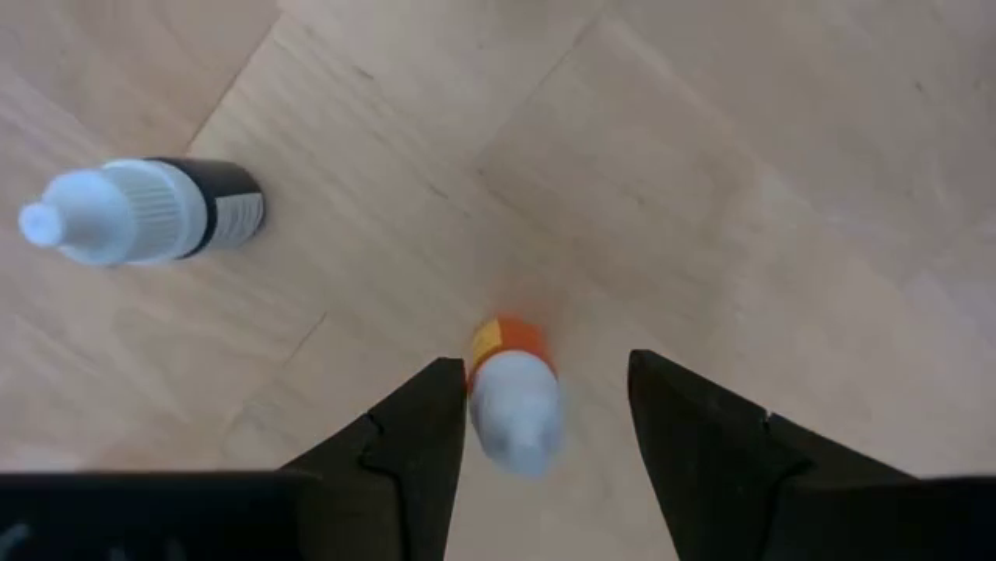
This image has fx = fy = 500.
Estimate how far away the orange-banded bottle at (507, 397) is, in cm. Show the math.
Physical span ≈ 1.6 cm
Edges: (471, 401), (559, 393)
Apparent span = √((559 − 471)² + (401 − 393)²) = 88 px
Depth = focal length × physical span ÷ apparent span = 500 × 1.6 ÷ 88 = 9.1 cm
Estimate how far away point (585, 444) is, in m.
0.128
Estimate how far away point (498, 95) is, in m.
0.111
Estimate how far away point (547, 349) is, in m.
0.123
